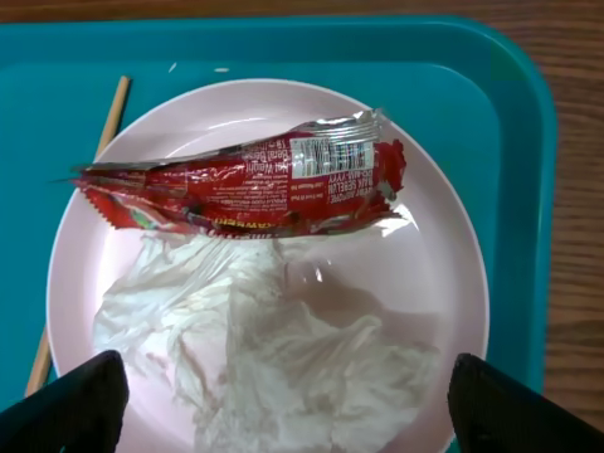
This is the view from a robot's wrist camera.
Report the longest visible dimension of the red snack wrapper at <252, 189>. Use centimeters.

~13.2 centimeters.

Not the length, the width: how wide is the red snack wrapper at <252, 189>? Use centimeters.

~3.6 centimeters.

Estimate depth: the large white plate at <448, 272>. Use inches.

~6.4 inches.

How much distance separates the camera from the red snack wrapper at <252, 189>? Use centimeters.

~15.6 centimeters.

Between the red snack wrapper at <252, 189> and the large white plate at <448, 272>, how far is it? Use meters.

~0.084 meters.

